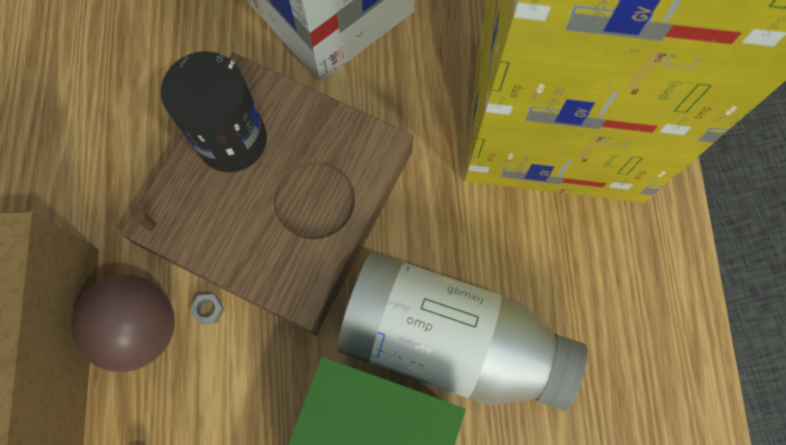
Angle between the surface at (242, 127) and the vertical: 0°
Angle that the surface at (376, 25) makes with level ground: 90°
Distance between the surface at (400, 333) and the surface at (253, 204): 4 inches
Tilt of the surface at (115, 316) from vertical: 81°
